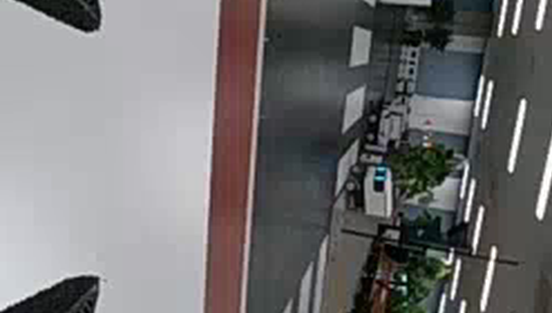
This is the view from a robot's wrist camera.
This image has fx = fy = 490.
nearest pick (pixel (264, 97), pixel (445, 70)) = pixel (264, 97)
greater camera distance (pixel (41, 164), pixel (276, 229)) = pixel (276, 229)
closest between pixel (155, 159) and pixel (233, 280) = pixel (155, 159)
